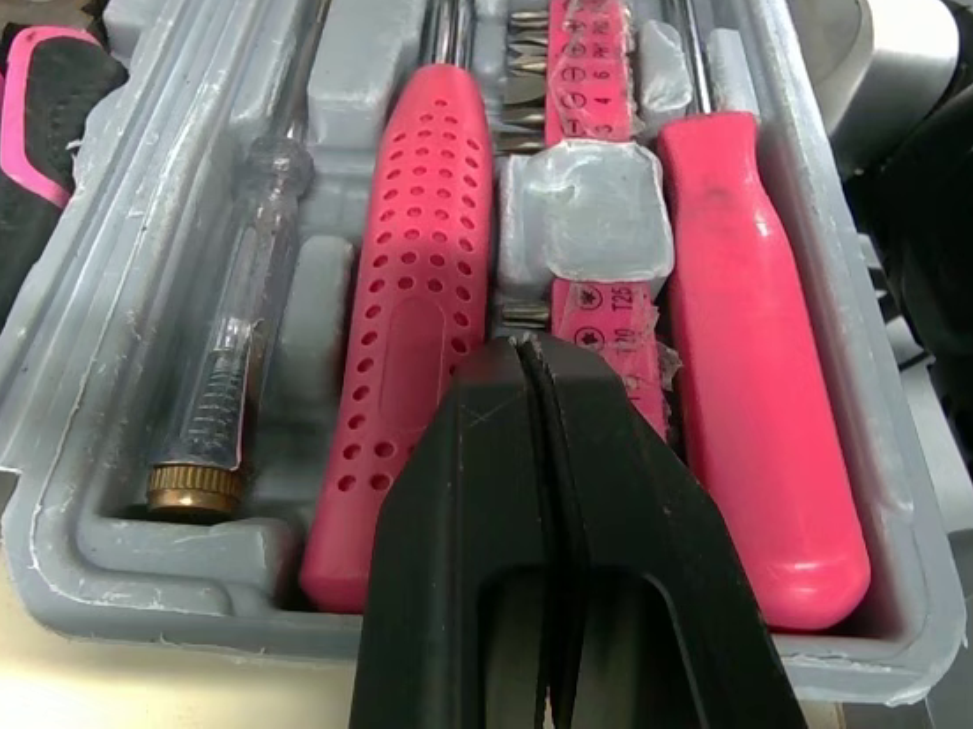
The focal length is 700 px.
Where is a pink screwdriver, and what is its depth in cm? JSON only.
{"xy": [748, 361], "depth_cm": 9.8}
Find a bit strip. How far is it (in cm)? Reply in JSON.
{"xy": [584, 80], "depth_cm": 13.3}
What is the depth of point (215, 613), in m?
0.080
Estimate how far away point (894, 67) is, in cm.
19.7
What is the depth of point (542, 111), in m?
0.135
